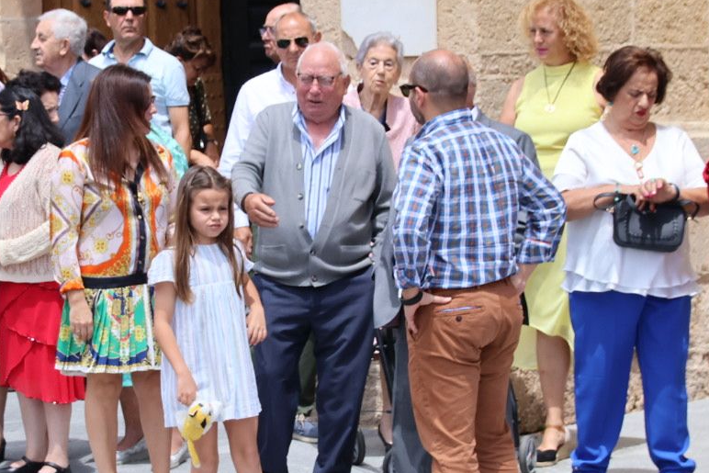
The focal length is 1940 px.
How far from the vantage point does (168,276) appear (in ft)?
20.4

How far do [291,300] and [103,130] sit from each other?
93 centimetres

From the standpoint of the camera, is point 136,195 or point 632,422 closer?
point 136,195

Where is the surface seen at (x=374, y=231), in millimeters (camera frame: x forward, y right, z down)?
(7189, 72, -17)

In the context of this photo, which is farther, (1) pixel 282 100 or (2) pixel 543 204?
(1) pixel 282 100

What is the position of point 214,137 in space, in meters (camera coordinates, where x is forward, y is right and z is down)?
(11.24, -0.81, -0.57)

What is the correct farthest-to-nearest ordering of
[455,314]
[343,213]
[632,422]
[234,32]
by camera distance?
[234,32] → [632,422] → [343,213] → [455,314]

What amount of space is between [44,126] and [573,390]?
2509mm

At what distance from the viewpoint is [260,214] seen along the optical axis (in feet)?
22.5

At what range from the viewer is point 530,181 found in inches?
240

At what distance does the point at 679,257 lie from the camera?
7.33 m

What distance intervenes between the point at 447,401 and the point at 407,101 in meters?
2.49

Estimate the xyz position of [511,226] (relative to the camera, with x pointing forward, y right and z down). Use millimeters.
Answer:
(5985, 476, -31)

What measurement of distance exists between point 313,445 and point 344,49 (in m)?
1.81

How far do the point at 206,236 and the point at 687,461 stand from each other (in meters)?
2.15

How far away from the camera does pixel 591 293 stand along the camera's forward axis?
733cm

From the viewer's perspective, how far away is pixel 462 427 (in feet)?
19.5

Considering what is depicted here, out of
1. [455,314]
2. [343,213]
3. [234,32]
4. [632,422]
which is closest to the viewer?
[455,314]

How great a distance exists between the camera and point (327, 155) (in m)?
7.07

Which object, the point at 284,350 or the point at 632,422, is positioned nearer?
the point at 284,350

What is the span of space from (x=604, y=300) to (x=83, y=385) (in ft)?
7.02

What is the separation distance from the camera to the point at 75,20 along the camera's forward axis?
8398 mm

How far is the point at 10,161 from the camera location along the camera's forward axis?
7763 millimetres
